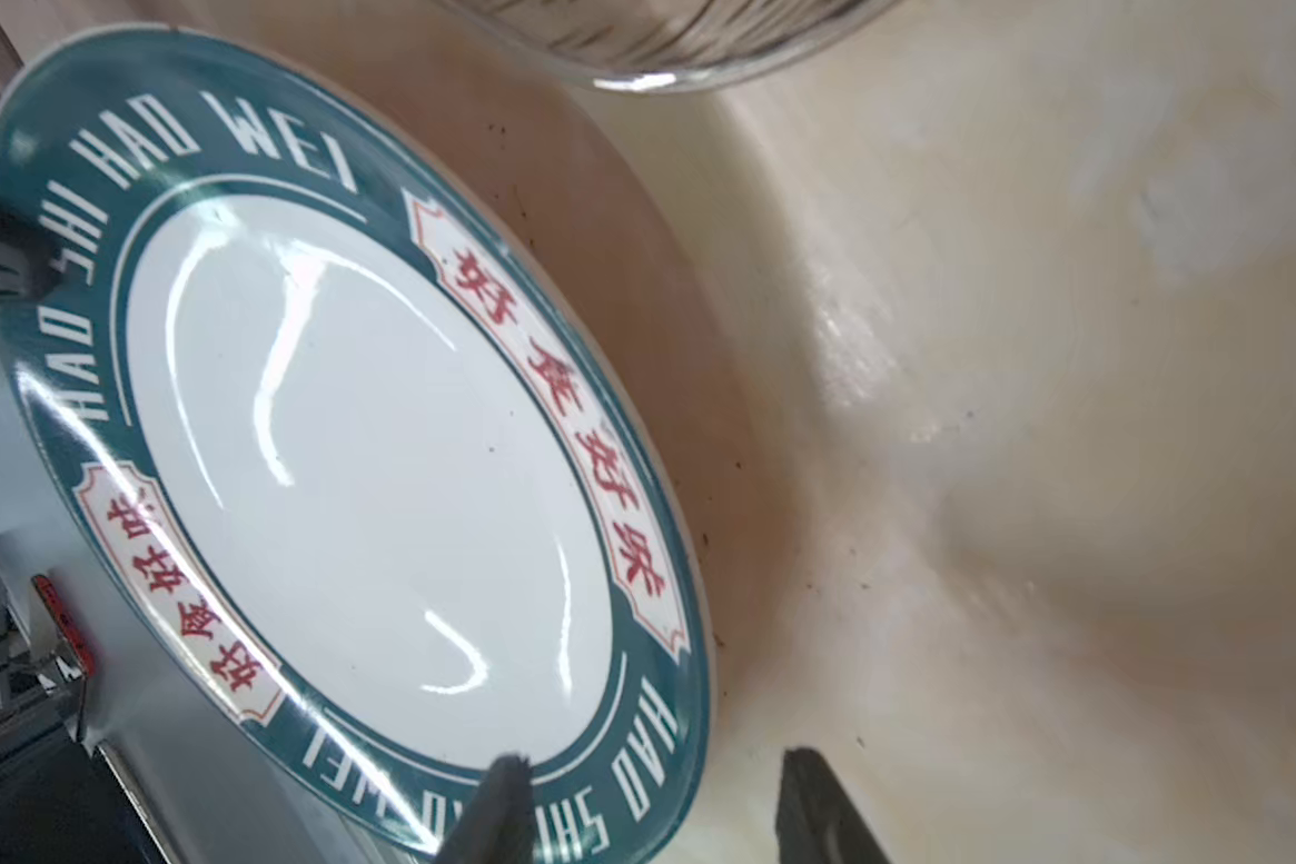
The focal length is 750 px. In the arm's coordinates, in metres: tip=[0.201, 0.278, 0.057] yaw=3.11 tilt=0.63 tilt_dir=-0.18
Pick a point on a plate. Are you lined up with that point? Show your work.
Plate: at (340, 437)
Spot straight below the gripper: (797, 597)
Error right in the image ≈ -0.098 m
Error up in the image ≈ 0.009 m
Image right, in the arm's axes = (cos(yaw), sin(yaw)) = (cos(3.11), sin(3.11)) = (-1.000, 0.032)
Image up, in the arm's axes = (-sin(yaw), cos(yaw)) = (-0.032, -1.000)
Move = error right × image right + error up × image up = -0.098 × (-1.000, 0.032) + 0.009 × (-0.032, -1.000) = (0.098, -0.012) m
New position = tip + move = (0.201, 0.278) + (0.098, -0.012) = (0.299, 0.266) m
Length of the move = √(0.098² + (-0.012)²) = 0.099 m
Lined up (within 0.02 m)? 0.099 ≥ 0.02, so no
